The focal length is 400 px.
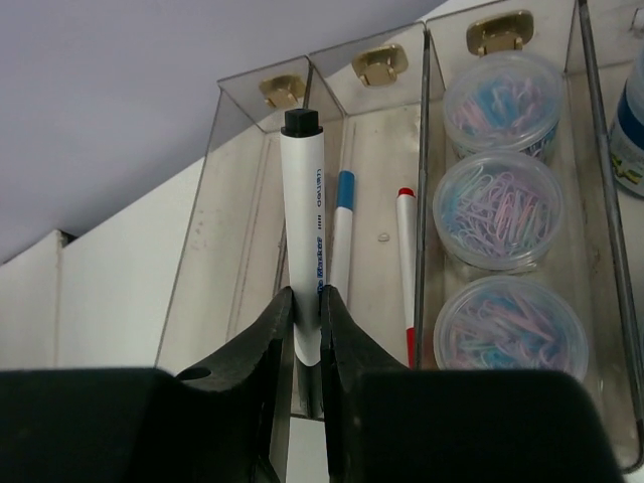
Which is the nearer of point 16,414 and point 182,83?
point 16,414

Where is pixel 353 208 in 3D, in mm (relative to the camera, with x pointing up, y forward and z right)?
(25, 286, 21)

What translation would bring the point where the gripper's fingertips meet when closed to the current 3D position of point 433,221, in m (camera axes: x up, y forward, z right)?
(0.031, 0.060, 0.062)

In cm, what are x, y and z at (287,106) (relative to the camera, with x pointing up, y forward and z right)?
(11.0, 31.5, -2.9)

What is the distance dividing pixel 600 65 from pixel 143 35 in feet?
1.045

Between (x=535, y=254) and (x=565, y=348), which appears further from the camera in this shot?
(x=535, y=254)

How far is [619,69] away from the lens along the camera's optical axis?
0.240 metres

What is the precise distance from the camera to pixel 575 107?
8.73 inches

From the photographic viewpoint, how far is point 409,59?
0.263 metres

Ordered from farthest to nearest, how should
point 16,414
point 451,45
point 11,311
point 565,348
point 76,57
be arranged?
1. point 11,311
2. point 76,57
3. point 451,45
4. point 565,348
5. point 16,414

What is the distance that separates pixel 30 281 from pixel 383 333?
0.395m

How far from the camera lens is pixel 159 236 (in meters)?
0.368

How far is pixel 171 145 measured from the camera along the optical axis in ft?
1.279

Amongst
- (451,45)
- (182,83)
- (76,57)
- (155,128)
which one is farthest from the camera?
(155,128)

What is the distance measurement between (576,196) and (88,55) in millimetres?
354

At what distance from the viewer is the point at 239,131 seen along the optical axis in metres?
0.321

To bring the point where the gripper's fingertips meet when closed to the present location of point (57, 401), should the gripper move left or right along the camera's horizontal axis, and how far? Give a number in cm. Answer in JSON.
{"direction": "left", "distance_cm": 1.7}

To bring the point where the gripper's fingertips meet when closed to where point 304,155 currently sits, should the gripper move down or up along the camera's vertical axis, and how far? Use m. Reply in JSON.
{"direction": "up", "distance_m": 0.045}

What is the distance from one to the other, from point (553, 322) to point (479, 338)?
0.100 ft

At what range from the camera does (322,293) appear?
0.447 feet

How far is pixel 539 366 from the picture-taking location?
0.160 meters

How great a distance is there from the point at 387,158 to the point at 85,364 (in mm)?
311

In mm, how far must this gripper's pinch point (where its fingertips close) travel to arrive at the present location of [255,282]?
157

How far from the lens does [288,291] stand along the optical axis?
0.136 m

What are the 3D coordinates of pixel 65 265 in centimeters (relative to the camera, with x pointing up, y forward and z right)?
(-2.2, 41.2, -27.0)

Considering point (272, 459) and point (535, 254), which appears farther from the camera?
point (535, 254)

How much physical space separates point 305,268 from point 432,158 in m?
0.121
